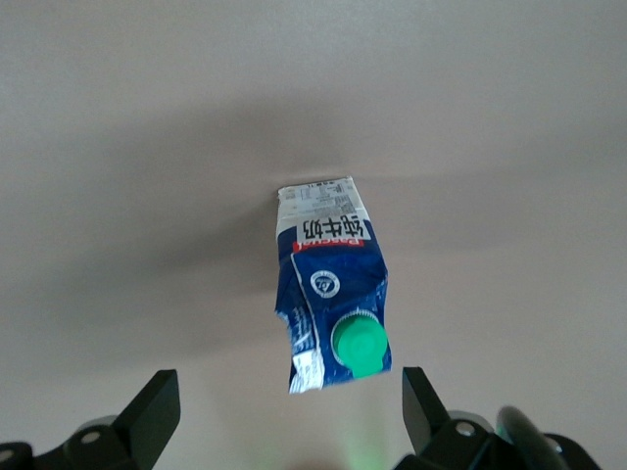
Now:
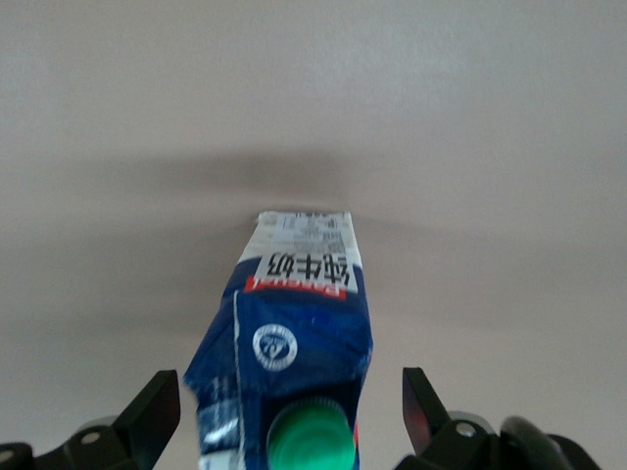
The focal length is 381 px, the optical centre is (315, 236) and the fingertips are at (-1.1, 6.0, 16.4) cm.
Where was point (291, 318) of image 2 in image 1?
[331, 264]
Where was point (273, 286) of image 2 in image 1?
[313, 245]
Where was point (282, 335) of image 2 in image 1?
[328, 276]
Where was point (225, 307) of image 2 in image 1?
[286, 265]
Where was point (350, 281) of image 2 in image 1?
[364, 232]
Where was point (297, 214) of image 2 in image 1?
[309, 186]
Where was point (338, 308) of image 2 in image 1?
[360, 252]
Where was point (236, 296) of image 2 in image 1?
[293, 256]
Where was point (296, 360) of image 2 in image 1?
[340, 289]
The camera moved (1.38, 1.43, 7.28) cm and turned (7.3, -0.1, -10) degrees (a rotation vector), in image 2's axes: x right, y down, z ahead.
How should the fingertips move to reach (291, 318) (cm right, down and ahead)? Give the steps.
In image 1: (331, 264)
Lens distortion: small
Without the rotation = (331, 264) rotated by (-7.3, 0.1, 10) degrees = (322, 316)
Parallax in x = 322 - 291 = 31 px
Pixels from centre = 322 - 315 = 7 px
Depth = (focal length * move right - pixels from centre * move ahead) / parallax = (381 * 1.38 - 7 * 7.28) / 31 = (525.78 - 50.96) / 31 = 474.82 / 31 = 15.3 cm
Right of the camera = (x - centre x) * depth / focal length = (291 - 315) * 15.3 / 381 = -1.0 cm
Down from the camera = (y - centre y) * depth / focal length = (318 - 236) * 15.3 / 381 = 3.3 cm
From the fingertips = (right, down, depth) - fingertips = (-1.0, 3.3, 15.3) - (-1.1, 6.0, 16.4) = (0.1, -2.7, -1.1) cm
Between the fingers? no
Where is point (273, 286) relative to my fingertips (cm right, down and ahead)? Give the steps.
In image 1: (313, 245)
Lens distortion: small
Without the rotation = (313, 245) rotated by (-7.3, 0.1, 10) degrees = (308, 293)
Parallax in x = 308 - 273 = 35 px
Pixels from centre = 308 - 315 = -7 px
Depth = (focal length * move right - pixels from centre * move ahead) / parallax = (381 * 1.38 - (-7) * 7.28) / 35 = (525.78 - (-50.96)) / 35 = 576.74 / 35 = 16.5 cm
Right of the camera = (x - centre x) * depth / focal length = (273 - 315) * 16.5 / 381 = -1.8 cm
Down from the camera = (y - centre y) * depth / focal length = (286 - 236) * 16.5 / 381 = 2.2 cm
From the fingertips = (right, down, depth) - fingertips = (-1.8, 2.2, 16.5) - (-1.1, 6.0, 16.4) = (-0.7, -3.8, 0.1) cm
Between the fingers? no
